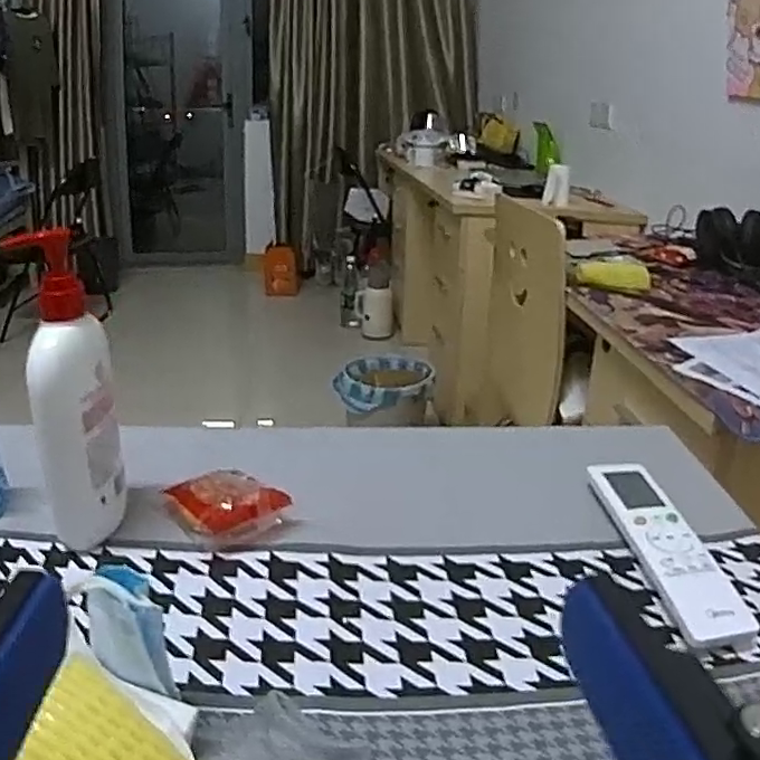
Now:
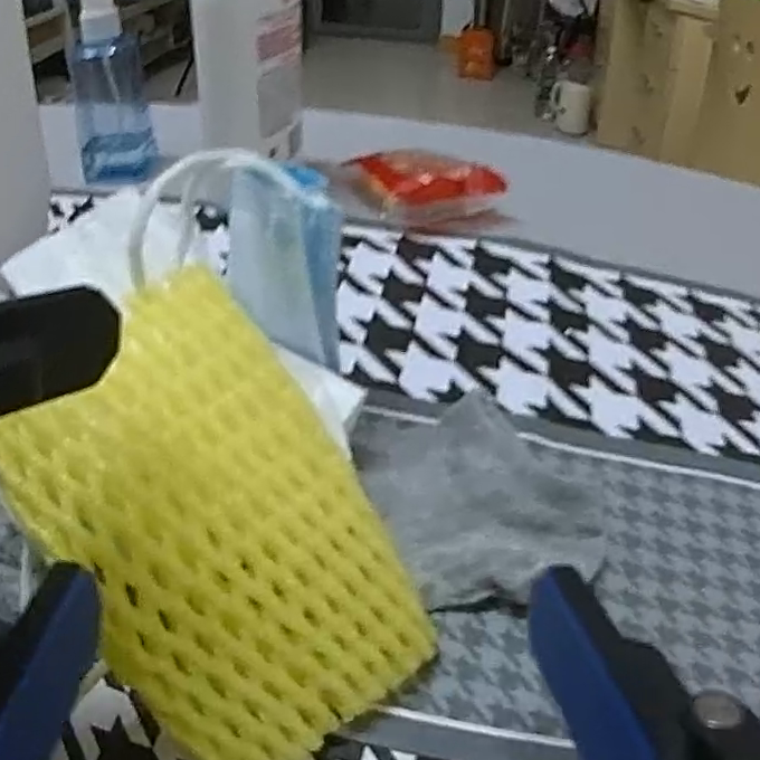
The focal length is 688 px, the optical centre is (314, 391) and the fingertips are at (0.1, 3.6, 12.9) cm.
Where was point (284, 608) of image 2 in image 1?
out of view
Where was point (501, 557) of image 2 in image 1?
out of view
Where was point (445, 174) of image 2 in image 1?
[240, 501]
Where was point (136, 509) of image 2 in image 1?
out of view
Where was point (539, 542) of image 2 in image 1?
out of view
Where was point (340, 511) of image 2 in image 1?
out of view
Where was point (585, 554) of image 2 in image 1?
out of view
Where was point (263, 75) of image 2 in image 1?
[89, 443]
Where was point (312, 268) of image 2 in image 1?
[146, 642]
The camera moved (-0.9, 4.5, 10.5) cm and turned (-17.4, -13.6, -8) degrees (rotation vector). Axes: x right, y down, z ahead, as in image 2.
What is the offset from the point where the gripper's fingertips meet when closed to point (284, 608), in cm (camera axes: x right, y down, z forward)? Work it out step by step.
In image 1: out of view, so can't triangulate
Estimated depth ≈ 14.4 cm
Right of the camera ≈ -0.7 cm
Down from the camera ≈ 4.7 cm
Offset = (right, down, depth) - fingertips = (-0.7, 4.7, 14.4) - (0.1, 3.6, 12.9) = (-0.8, 1.1, 1.5) cm
Would closing now pinch that exact spot? maybe
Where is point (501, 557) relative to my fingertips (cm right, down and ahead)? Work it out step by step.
In image 1: out of view, so can't triangulate
Estimated depth ≈ 17.2 cm
Right of the camera ≈ 4.9 cm
Down from the camera ≈ 4.3 cm
Offset = (right, down, depth) - fingertips = (4.9, 4.3, 17.2) - (0.1, 3.6, 12.9) = (4.8, 0.7, 4.3) cm
Would closing now pinch that exact spot? no
